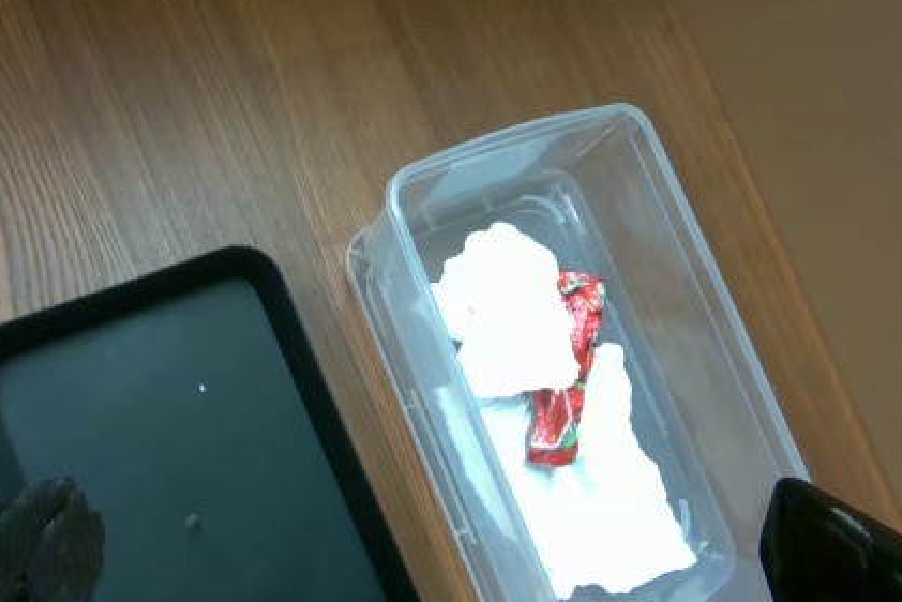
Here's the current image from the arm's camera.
Q1. Which way is the black tray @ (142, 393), left or right of the gripper jaws?
A1. Left.

Q2. After going 10cm forward, am I still short of the black tray? Reply YES or NO.
A2. YES.

